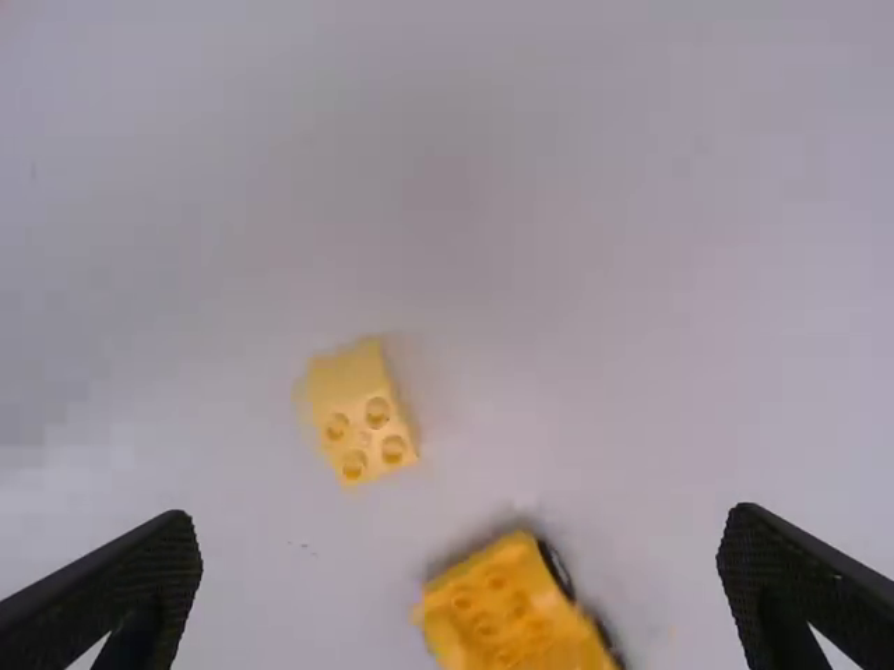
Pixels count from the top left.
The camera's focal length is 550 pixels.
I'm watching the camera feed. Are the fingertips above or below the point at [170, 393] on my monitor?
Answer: below
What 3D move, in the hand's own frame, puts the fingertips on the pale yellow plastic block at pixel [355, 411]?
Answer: 39 mm to the left, then 40 mm down, then 100 mm forward
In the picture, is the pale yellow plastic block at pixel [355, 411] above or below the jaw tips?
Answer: above
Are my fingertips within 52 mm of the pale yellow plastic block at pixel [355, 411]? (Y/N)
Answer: N
